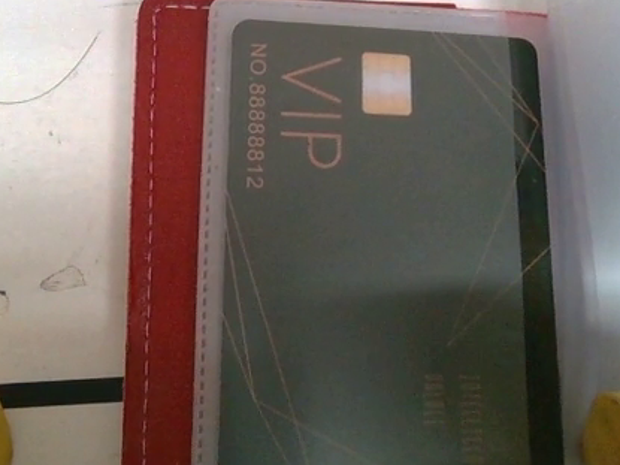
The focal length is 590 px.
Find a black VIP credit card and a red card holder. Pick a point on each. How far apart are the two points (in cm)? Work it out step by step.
Black VIP credit card: pixel (392, 429), depth ≈ 8.9 cm
Red card holder: pixel (172, 18), depth ≈ 10.4 cm
Offset across the image ≈ 7.6 cm
Depth offset = 10.4 − 8.9 = 1.5 cm
Straight-line distance = √(offset across the image² + depth offset²) = √(7.6² + 1.5²) = 7.7 cm
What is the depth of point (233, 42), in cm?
10.1
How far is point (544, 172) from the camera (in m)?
0.10
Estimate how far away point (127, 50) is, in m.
0.11
